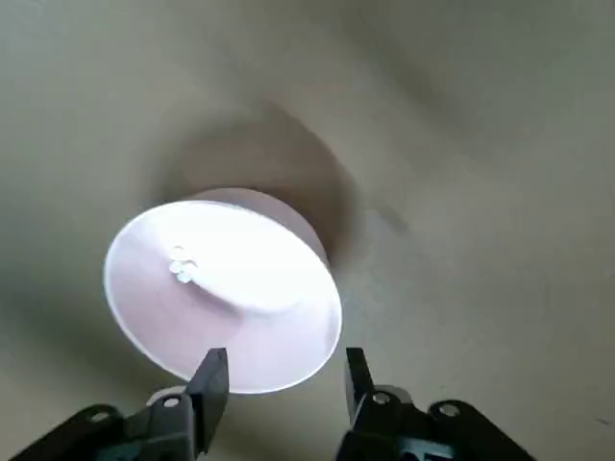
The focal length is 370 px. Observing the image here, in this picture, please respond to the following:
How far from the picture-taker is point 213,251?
0.20m

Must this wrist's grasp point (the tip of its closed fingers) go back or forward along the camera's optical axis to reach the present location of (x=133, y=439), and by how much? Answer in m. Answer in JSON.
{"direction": "back", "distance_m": 0.064}

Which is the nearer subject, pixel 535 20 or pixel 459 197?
pixel 535 20

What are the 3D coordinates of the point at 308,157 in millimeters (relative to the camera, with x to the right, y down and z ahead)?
(0, -37, 183)

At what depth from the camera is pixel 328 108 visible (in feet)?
0.56

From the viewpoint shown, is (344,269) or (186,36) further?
(344,269)

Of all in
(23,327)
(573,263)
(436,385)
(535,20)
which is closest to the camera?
(535,20)

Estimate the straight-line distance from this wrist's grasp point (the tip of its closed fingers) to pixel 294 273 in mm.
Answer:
59

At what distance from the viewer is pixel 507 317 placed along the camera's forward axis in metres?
0.21

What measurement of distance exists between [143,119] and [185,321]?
110mm

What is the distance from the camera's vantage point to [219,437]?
12.18 inches

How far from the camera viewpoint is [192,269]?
0.690ft

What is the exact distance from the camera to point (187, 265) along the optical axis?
209mm

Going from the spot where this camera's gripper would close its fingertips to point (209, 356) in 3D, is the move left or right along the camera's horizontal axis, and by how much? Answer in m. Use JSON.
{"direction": "left", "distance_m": 0.028}

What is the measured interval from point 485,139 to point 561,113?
0.03 metres

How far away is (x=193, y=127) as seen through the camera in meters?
0.18

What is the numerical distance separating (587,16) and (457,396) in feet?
0.73

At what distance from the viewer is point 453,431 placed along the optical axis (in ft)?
0.30

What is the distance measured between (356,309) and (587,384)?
0.15m

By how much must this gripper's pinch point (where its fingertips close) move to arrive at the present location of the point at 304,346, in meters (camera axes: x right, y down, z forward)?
(0.006, 0.006, 0.042)

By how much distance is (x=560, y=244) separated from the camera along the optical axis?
0.618ft

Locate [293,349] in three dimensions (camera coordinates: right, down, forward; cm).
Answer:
(-0.8, 6.3, 20.1)

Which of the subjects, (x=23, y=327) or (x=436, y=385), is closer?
(x=436, y=385)

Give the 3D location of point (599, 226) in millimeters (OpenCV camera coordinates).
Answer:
(143, -3, 181)

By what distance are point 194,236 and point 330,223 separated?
0.07 meters

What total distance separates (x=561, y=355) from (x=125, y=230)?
25.3cm

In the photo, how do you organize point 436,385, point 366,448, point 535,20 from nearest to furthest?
point 366,448, point 535,20, point 436,385
